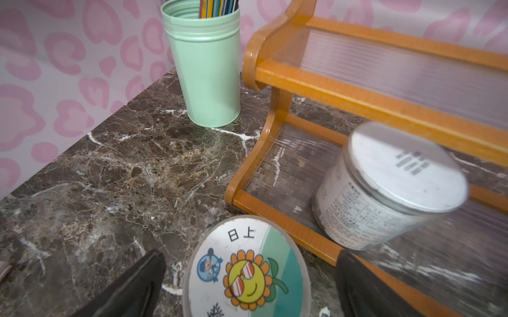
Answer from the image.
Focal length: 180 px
1. To aim at the sunflower-lid jar seen at column 244, row 277, where should the TCP go, across and up or down in inches? No need to be exact.
0 in left, 1 in down
